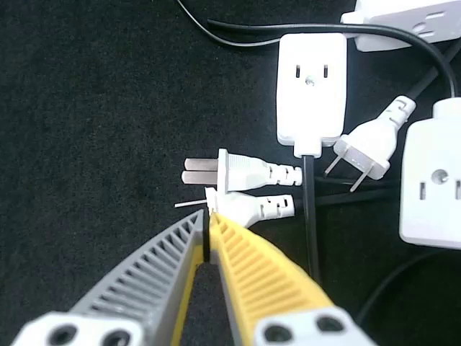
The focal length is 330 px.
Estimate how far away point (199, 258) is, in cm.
11.7
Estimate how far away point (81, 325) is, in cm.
7.2
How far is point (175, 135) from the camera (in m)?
0.165
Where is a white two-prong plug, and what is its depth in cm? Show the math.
Pixel: (234, 172)
Endpoints: (238, 190), (247, 156)
Size in the image = sqrt((247 - 238)^2 + (190 - 156)^2) = 35 px
Actual size: about 1.5 cm
Distance = focal length * actual size / size in the image = 330 * 1.5 / 35 = 14.1 cm
